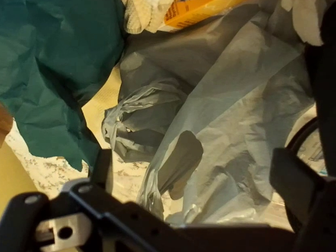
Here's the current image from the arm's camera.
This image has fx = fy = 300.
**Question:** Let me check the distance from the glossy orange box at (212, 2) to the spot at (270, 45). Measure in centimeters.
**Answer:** 9.2 centimeters

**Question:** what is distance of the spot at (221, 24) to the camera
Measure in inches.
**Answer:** 16.4 inches

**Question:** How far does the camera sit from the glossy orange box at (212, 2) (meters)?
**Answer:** 0.370 meters

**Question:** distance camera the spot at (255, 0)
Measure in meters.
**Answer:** 0.397 meters

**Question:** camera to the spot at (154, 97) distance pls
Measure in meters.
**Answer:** 0.387 meters

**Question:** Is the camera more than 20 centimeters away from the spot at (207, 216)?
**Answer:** yep

